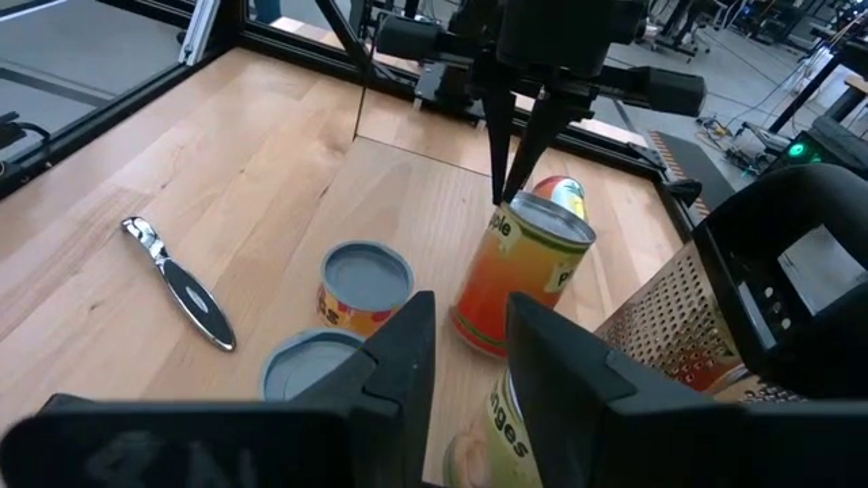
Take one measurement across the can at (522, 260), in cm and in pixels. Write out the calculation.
Real size ≈ 11.2 cm
Endpoints: (472, 345), (557, 204)
Size in the image = sqrt((557 - 472)^2 + (345 - 204)^2) = 165 px
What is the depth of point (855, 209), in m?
0.195
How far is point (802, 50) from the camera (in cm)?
492.9
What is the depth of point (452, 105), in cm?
69.5
